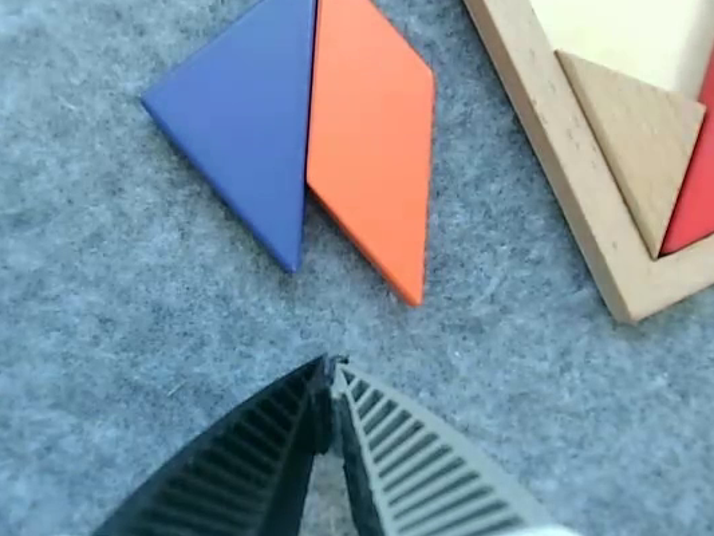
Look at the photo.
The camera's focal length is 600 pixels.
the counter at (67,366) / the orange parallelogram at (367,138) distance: 7.7 cm
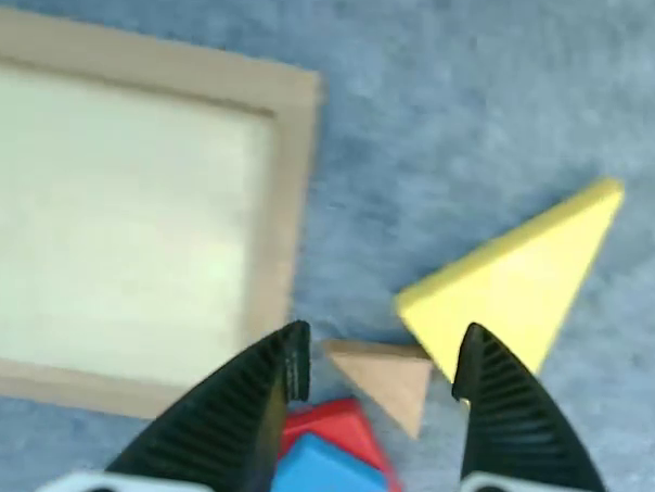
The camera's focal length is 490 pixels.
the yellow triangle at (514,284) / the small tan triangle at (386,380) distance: 5.0 cm
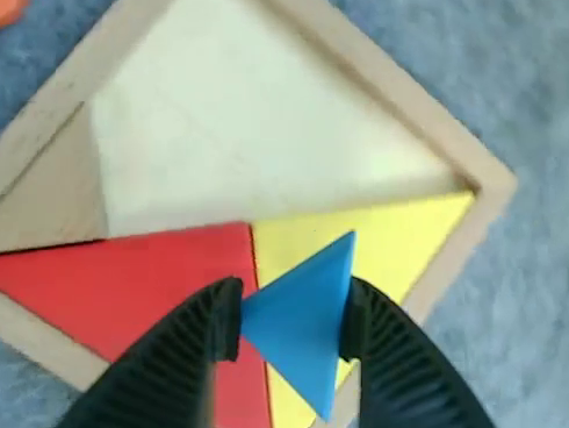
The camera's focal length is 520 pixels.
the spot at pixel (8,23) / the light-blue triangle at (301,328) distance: 10.1 cm
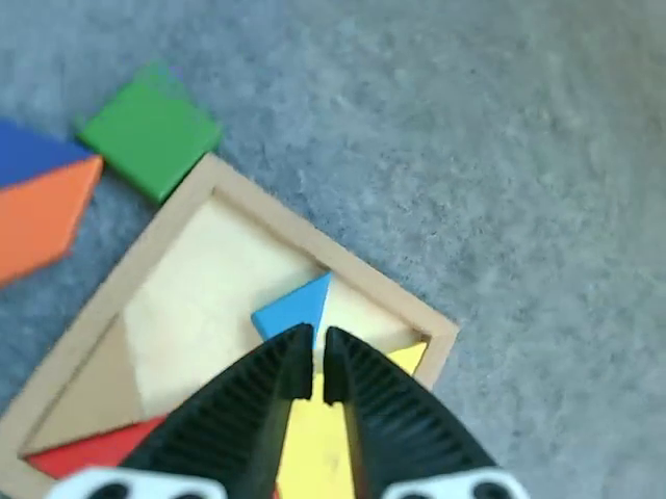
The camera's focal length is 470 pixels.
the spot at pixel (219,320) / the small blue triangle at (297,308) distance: 2.8 cm
